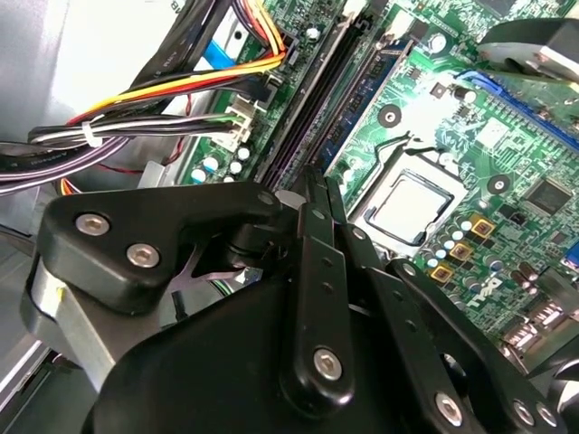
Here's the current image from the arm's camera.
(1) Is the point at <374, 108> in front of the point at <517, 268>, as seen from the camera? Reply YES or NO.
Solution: YES
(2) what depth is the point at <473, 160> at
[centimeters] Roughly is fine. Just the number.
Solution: 19
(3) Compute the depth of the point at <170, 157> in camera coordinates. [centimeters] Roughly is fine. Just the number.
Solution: 21
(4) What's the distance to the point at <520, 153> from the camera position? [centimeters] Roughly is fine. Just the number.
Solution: 19
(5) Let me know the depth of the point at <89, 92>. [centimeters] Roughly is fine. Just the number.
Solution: 20
